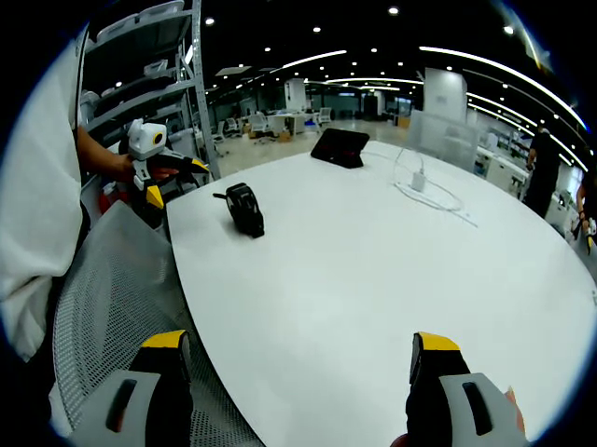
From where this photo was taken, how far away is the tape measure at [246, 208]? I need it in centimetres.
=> 34.5
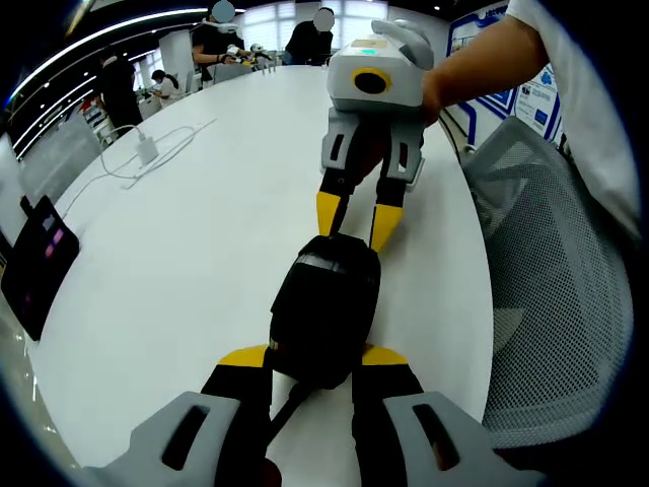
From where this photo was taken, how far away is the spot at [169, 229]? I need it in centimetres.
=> 22.0
